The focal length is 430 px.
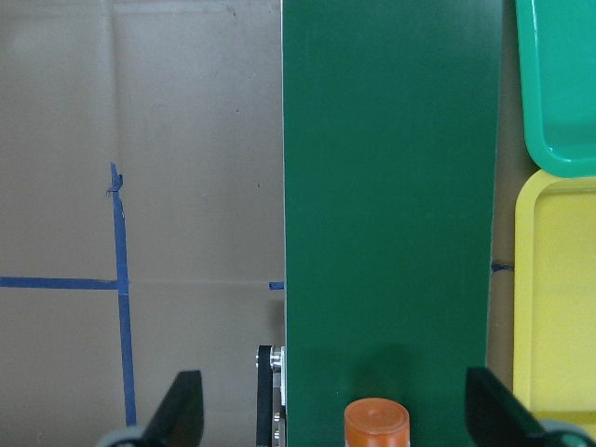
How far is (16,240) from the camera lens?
15.84 inches

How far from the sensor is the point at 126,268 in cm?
39.9

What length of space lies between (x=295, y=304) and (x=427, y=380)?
4.44 inches

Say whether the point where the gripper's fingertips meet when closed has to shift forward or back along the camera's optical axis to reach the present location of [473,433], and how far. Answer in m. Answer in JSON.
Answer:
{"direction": "back", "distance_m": 0.020}

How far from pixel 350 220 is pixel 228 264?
0.138 m

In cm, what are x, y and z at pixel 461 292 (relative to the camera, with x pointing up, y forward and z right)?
(-5.2, 31.0, 11.4)

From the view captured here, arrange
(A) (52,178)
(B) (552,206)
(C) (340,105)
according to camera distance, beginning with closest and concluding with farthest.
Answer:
1. (C) (340,105)
2. (B) (552,206)
3. (A) (52,178)

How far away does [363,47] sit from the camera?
293mm

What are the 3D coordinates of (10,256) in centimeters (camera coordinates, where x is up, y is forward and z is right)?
(-3.4, 40.5, -27.7)

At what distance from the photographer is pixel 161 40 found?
372 millimetres

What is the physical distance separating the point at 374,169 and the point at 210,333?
220 mm

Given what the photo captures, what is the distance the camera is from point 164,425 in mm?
111

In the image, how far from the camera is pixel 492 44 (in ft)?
0.945

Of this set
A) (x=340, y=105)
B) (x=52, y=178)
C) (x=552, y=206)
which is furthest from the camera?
(x=52, y=178)

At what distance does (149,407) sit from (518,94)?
0.438 meters

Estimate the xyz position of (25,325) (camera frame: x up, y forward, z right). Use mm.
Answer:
(-101, 412, -268)

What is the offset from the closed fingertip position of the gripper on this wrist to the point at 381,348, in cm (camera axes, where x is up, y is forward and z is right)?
(-3.5, 15.9, 4.7)

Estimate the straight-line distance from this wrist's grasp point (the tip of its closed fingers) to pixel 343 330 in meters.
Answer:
0.161

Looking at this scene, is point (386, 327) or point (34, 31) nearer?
point (386, 327)

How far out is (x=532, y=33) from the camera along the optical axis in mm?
326

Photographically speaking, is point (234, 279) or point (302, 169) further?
point (234, 279)

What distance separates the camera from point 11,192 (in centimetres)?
39.7

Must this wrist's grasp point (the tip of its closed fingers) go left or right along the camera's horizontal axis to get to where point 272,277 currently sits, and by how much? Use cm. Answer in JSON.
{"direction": "left", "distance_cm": 3.9}

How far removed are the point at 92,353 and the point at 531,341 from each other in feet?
1.300

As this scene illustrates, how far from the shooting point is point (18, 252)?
404 mm

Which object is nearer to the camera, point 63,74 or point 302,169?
point 302,169

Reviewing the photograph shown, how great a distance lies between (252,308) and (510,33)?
12.62 inches
